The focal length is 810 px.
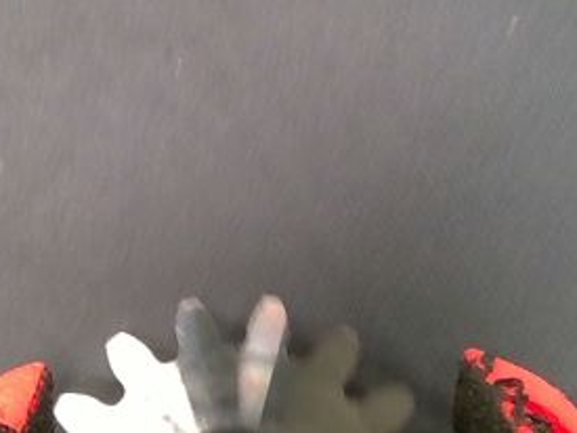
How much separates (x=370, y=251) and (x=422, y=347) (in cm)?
1.5

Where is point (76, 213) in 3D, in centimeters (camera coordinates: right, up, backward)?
(-3.0, 0.0, -11.3)

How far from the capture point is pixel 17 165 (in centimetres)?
11.2

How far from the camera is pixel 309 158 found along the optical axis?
118 millimetres

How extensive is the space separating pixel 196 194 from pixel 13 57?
0.110 feet

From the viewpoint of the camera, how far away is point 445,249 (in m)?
0.120

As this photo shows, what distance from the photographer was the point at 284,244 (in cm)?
11.7

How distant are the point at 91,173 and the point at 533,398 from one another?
0.212ft

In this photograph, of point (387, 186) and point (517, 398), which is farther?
point (387, 186)

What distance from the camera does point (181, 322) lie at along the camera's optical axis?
0.084 m

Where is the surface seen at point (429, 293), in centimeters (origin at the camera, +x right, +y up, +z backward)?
(2.0, -1.1, -11.9)

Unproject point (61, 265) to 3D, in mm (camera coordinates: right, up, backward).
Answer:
(-32, -7, -112)

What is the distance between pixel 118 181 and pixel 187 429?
4.4 cm

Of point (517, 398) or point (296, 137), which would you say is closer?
point (517, 398)

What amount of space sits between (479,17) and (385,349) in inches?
2.03

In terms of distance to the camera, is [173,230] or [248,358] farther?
[173,230]

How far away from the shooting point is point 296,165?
118mm

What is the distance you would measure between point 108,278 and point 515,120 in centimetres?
6.4

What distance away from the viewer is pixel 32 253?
11.1cm

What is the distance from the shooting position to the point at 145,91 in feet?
0.379

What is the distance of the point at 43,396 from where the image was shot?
0.086m
